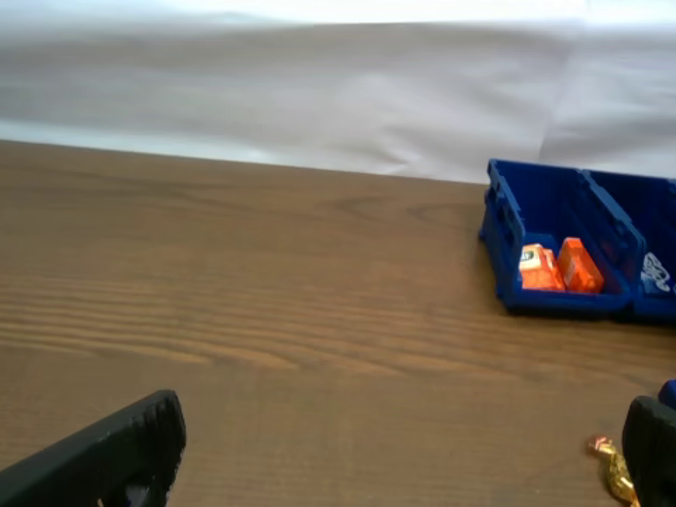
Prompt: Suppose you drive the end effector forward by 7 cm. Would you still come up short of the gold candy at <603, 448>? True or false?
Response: True.

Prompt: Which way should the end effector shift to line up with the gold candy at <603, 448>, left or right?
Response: Looks like right.

